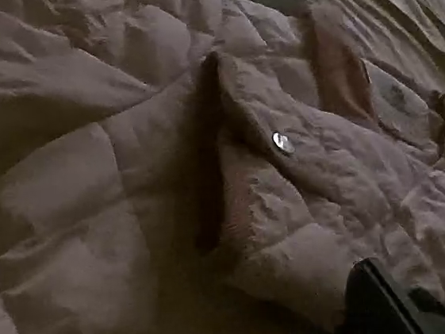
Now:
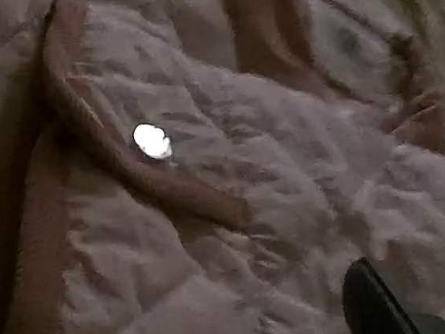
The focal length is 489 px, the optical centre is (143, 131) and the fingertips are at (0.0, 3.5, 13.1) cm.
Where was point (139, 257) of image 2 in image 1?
[286, 203]
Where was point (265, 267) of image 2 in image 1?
[350, 225]
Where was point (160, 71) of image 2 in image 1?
[281, 104]
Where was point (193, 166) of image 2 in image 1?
[306, 160]
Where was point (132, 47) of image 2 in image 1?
[265, 88]
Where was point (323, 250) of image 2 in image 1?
[382, 227]
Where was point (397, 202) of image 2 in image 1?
[432, 208]
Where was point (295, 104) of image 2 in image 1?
[362, 134]
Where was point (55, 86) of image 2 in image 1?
[230, 101]
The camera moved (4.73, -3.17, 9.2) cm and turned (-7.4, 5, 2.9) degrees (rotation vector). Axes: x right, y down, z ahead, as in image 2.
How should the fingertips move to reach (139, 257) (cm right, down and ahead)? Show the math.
In image 1: (286, 203)
Lens distortion: small
Corrected for the turn = (286, 203) rotated by (7.4, -5, -2.9) degrees = (241, 132)
Disparity in y = 132 - 257 = -125 px
Pixels from centre = 132 - 131 = 1 px
Depth = (focal length * move down - pixels from centre * move ahead) / disparity = (489 * (-3.17) - 1 * 9.2) / (-125) = (-1550.13 - 9.2) / (-125) = -1559.33 / (-125) = 12.5 cm
Right of the camera = (x - centre x) * depth / focal length = (139 - 143) * 12.5 / 489 = -0.1 cm
Down from the camera = (y - centre y) * depth / focal length = (257 - 131) * 12.5 / 489 = 3.2 cm
From the fingertips = (right, down, depth) - fingertips = (-0.1, 3.2, 12.5) - (0.0, 3.5, 13.1) = (-0.1, -0.3, -0.6) cm
Between the fingers? yes
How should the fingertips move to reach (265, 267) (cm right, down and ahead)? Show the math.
In image 1: (350, 225)
Lens distortion: large, but it has little effect on this depth
Corrected for the turn = (350, 225) rotated by (7.4, -5, -2.9) degrees = (301, 150)
Disparity in y = 150 - 267 = -117 px
Pixels from centre = 150 - 131 = 19 px
Depth = (focal length * move down - pixels from centre * move ahead) / disparity = (489 * (-3.17) - 19 * 9.2) / (-117) = (-1550.13 - 174.8) / (-117) = -1724.93 / (-117) = 14.7 cm
Right of the camera ≈ 3.8 cm
Down from the camera ≈ 4.3 cm
From the fingertips = (right, down, depth) - fingertips = (3.8, 4.3, 14.7) - (0.0, 3.5, 13.1) = (3.8, 0.8, 1.6) cm
Between the fingers? maybe
